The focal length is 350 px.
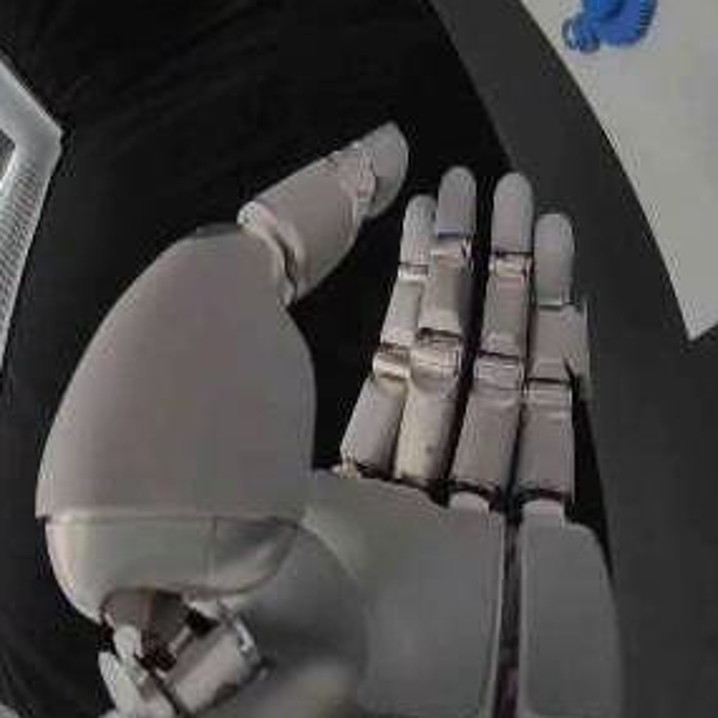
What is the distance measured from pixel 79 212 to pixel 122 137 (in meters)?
0.282

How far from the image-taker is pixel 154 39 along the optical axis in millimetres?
940

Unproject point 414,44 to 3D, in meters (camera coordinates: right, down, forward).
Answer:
(0.154, -0.611, 0.683)

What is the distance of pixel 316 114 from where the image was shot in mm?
726

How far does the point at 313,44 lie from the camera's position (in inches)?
30.61

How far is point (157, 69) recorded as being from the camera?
972mm

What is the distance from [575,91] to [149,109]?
1.292 m

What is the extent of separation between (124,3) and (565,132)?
4.836 feet

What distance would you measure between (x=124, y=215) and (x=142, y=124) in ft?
1.072

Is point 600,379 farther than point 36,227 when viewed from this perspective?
No

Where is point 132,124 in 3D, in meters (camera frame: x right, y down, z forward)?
(-0.834, -0.662, 0.936)

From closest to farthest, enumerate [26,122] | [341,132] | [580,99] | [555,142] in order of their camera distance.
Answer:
[580,99] < [555,142] < [341,132] < [26,122]

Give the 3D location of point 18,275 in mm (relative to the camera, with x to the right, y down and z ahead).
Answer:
(-1422, -203, 959)

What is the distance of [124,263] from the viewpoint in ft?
2.618

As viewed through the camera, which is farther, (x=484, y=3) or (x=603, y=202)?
(x=484, y=3)

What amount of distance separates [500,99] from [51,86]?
1867 mm

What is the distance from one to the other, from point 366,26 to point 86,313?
3.489 ft

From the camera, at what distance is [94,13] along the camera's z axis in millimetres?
749

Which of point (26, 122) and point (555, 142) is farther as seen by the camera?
point (26, 122)

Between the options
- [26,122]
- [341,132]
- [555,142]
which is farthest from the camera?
[26,122]

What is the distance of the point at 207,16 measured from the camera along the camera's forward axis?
2.975 feet

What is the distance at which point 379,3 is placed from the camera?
745 millimetres

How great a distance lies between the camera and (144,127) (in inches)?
35.75
